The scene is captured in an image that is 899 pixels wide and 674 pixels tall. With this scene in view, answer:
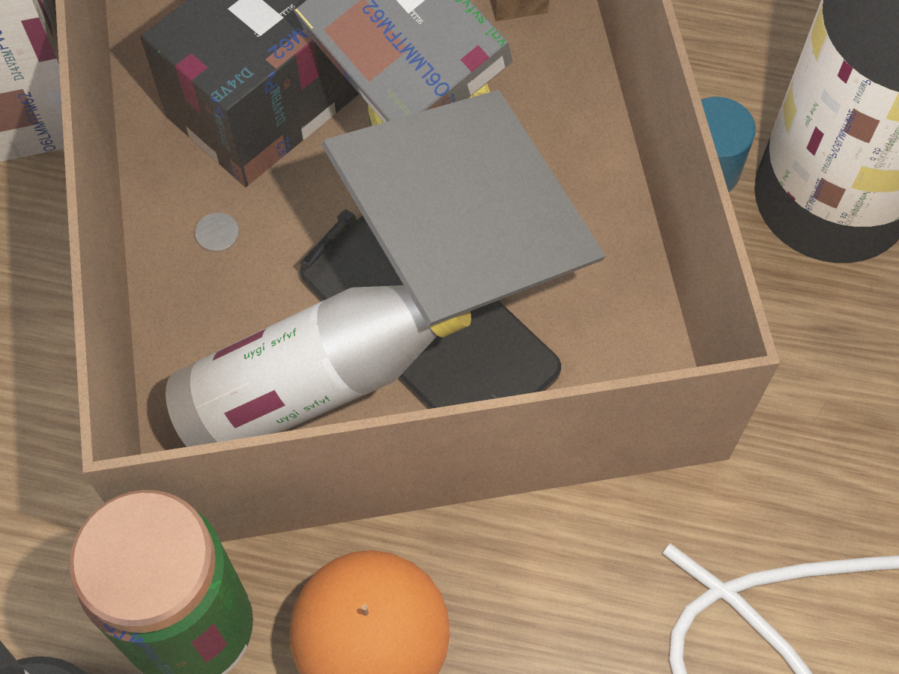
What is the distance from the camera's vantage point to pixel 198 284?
74.2cm

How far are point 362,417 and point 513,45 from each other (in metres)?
0.251

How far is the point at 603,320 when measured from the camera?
0.733 metres

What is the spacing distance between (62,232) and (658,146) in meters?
0.330

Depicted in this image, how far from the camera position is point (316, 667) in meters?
0.602

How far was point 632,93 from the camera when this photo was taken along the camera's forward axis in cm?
77.0

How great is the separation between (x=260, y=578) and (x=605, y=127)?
32.0cm

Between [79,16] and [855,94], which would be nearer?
[855,94]

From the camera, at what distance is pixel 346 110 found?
2.593 feet

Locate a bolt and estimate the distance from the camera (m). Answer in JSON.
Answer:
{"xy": [330, 237], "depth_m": 0.733}

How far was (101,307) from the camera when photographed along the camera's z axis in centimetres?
65.0

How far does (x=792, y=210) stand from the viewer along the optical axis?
2.390 feet

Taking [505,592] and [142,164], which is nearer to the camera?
[505,592]

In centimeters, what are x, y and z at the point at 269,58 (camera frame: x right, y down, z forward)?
(-9.4, -14.5, 71.3)

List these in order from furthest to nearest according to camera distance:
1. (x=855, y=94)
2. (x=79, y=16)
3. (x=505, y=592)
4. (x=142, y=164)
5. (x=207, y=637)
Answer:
(x=142, y=164)
(x=79, y=16)
(x=505, y=592)
(x=855, y=94)
(x=207, y=637)

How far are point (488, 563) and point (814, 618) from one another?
16.1 centimetres

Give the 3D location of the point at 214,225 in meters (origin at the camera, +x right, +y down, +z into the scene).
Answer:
(-0.129, -0.062, 0.755)

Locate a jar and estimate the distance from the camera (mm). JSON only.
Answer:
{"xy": [161, 585], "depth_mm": 550}

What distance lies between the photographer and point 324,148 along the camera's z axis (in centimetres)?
63.8
